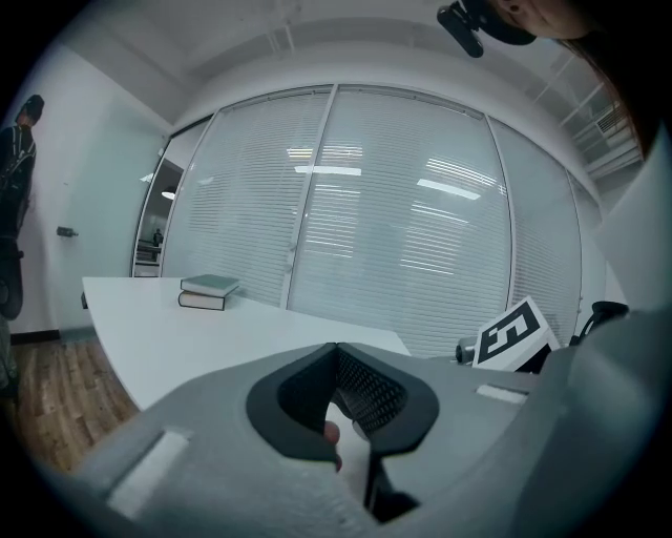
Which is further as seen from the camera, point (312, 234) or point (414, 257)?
point (312, 234)

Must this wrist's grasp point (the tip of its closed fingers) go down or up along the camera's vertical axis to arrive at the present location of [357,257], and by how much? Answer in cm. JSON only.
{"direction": "up", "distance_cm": 9.5}

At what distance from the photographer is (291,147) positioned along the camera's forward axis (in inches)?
30.54

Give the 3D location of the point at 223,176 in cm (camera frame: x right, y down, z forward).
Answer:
(-74.0, -60.3, 82.8)

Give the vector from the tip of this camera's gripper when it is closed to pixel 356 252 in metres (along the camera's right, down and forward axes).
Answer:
(0.083, -0.118, 0.576)

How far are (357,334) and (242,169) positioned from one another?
3.645 ft

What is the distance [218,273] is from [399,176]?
42.88 inches

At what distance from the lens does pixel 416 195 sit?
0.664 m

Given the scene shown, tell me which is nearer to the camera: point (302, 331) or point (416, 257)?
point (302, 331)

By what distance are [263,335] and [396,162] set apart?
3.038 feet

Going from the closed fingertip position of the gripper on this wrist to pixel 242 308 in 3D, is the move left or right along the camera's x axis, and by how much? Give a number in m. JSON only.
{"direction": "left", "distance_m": 0.378}

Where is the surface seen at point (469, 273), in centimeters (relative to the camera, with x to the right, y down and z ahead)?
(62.7, 2.9, 61.1)

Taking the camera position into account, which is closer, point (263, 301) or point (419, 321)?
point (419, 321)

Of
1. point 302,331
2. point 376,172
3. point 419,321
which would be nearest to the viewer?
point 302,331

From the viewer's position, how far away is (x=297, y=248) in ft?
2.349

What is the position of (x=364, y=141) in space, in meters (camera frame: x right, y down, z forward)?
(0.157, -0.680, 0.714)

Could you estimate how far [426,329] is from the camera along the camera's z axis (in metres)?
0.621

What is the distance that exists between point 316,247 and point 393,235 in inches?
13.64

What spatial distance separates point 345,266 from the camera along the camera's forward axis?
68.9 centimetres

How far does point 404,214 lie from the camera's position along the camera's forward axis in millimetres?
667

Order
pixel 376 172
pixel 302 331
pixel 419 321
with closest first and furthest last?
pixel 302 331 → pixel 419 321 → pixel 376 172

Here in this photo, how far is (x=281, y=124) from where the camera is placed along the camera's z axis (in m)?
0.804

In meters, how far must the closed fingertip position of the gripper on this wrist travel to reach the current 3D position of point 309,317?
0.559

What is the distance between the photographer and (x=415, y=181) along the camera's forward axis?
0.668 m

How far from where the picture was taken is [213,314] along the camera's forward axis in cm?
43.4

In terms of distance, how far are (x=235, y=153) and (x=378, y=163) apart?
3.064ft

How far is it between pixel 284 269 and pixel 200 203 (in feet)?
2.692
